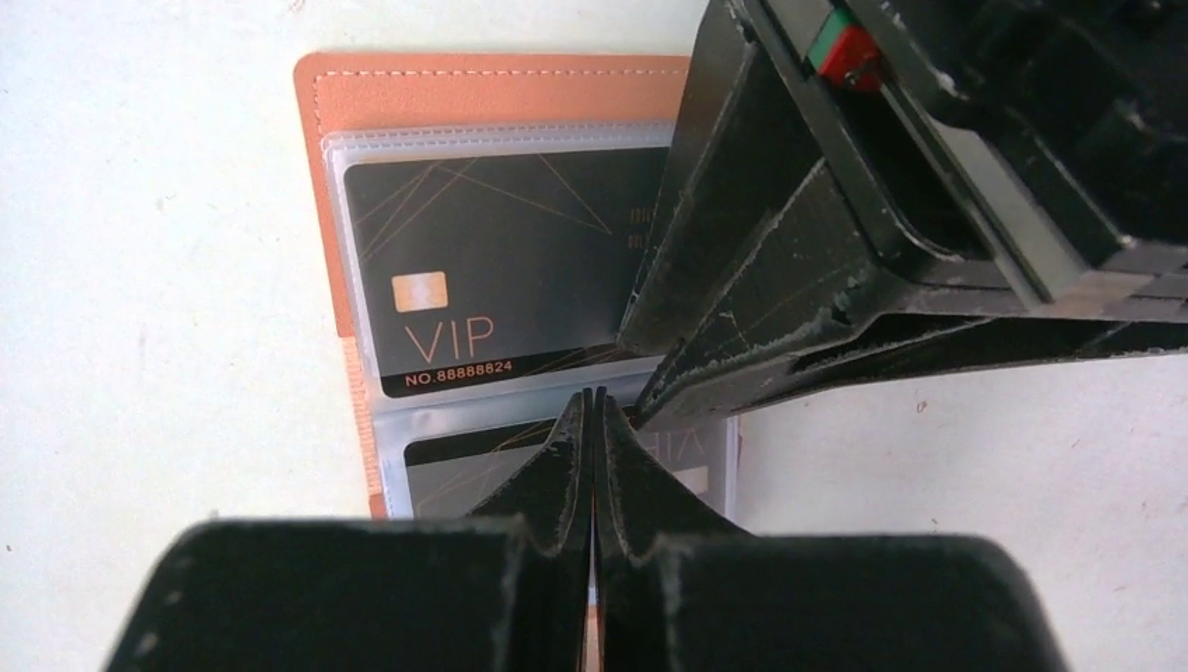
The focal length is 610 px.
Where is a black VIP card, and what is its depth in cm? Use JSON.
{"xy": [500, 237], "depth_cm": 13.0}
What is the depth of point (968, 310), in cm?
7.1
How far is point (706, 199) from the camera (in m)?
0.11
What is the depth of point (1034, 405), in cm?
21.8
